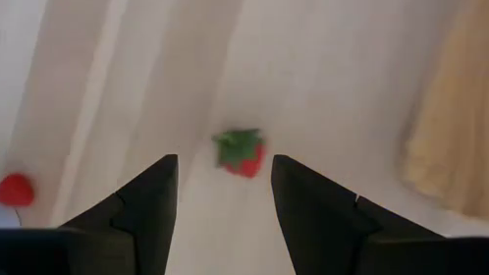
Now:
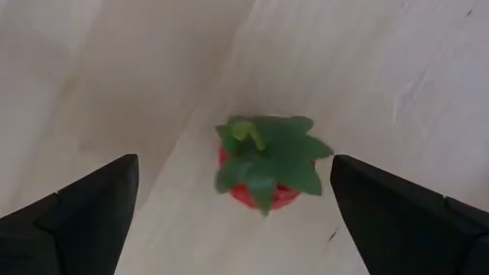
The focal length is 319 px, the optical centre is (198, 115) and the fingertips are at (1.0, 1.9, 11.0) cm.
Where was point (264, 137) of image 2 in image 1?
[236, 137]
